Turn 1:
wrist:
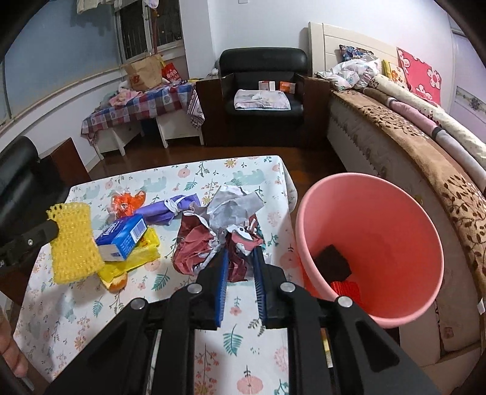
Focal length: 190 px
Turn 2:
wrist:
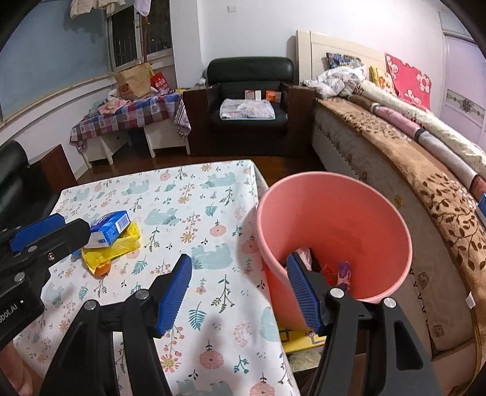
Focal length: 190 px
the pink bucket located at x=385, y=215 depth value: 24.0 cm
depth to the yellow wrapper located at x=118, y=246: 21.8 cm
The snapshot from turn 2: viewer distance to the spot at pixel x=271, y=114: 119.7 cm
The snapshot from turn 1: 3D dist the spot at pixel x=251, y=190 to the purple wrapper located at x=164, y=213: 13.5 cm
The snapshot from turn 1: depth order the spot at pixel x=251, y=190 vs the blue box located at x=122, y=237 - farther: The spot at pixel x=251, y=190
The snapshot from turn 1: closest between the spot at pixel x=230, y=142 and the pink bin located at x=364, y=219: The pink bin located at x=364, y=219
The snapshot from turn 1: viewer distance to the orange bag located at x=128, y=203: 24.5 cm
